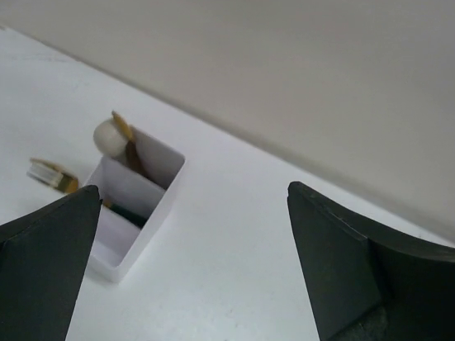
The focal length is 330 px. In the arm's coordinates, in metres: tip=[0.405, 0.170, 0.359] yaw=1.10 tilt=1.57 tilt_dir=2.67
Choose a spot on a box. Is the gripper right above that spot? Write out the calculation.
Box: pixel (119, 242)
Spot straight below the gripper: (146, 334)
Gap right in the image ~ -0.050 m
Gap up in the image ~ 0.106 m
Image right, in the arm's axes = (cos(yaw), sin(yaw)) = (cos(1.10), sin(1.10)) = (0.454, 0.891)
Image up, in the arm's axes = (-sin(yaw), cos(yaw)) = (-0.891, 0.454)
Move = gap right * image right + gap up * image up = -0.050 * (0.454, 0.891) + 0.106 * (-0.891, 0.454) = (-0.117, 0.004) m
Target = tip + move = (0.405, 0.170) + (-0.117, 0.004) = (0.288, 0.174) m
Length of the move = sqrt((-0.117)**2 + 0.004**2) = 0.117 m
Lined up (within 0.02 m)? 0.117 >= 0.02, so no
